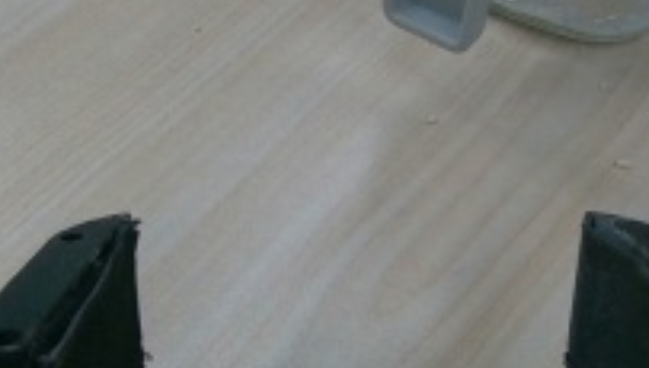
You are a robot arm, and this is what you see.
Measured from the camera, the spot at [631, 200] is 0.154 m away.
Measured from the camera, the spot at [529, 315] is 0.140 m away.
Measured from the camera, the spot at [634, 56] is 0.177 m away.
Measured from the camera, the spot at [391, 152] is 0.164 m away.
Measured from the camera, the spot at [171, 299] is 0.144 m away.
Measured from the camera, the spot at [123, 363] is 0.087 m away.
